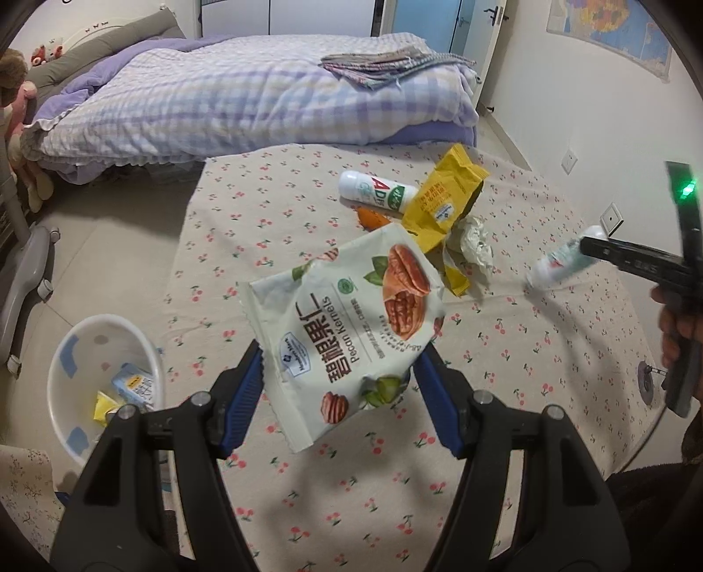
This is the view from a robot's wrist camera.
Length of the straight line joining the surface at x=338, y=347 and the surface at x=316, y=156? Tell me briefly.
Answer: That's roughly 364 mm.
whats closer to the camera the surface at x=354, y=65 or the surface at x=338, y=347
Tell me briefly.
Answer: Looks like the surface at x=338, y=347.
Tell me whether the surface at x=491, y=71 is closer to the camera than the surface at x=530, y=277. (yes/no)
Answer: No
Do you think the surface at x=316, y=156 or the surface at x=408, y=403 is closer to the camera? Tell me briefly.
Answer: Pretty sure it's the surface at x=408, y=403.
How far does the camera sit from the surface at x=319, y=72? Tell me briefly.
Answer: The camera is 402 mm from the surface at x=319, y=72.
